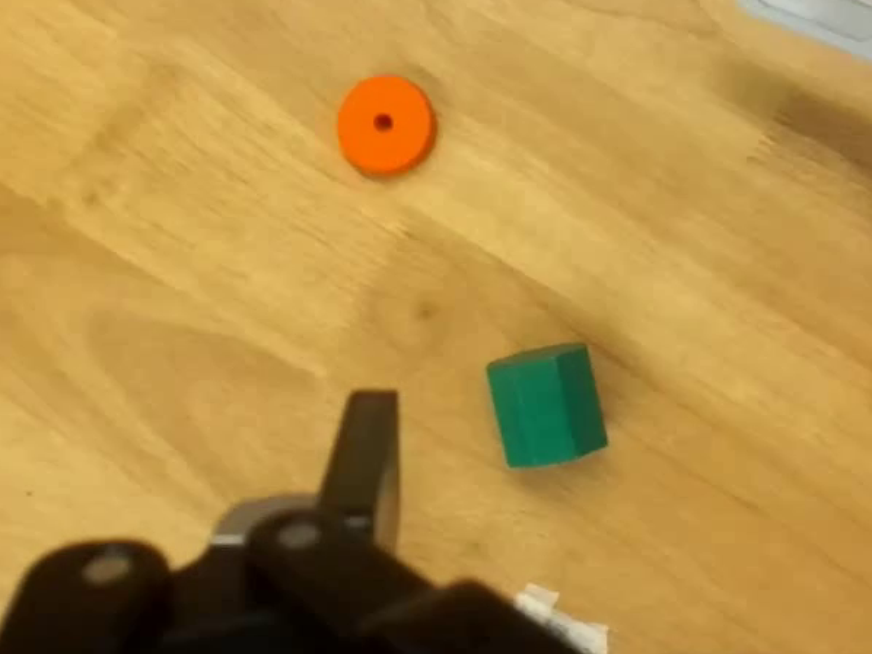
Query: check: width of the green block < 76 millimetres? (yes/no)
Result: Yes
